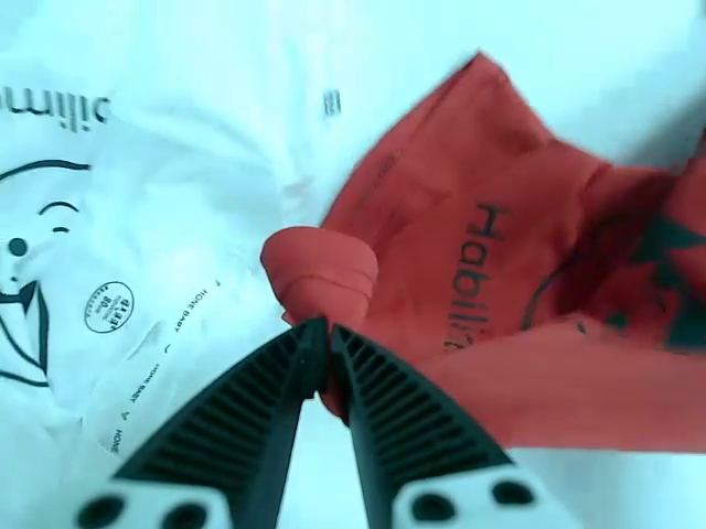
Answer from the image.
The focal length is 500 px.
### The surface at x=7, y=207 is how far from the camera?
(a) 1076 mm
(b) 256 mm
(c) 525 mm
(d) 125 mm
b

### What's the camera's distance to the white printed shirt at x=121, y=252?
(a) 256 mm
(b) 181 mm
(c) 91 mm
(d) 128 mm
a

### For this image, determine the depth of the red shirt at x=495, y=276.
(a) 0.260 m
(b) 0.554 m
a

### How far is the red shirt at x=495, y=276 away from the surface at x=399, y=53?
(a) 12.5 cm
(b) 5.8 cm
a

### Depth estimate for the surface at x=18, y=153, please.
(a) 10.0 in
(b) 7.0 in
a

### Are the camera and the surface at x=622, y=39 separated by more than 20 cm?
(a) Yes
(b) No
a

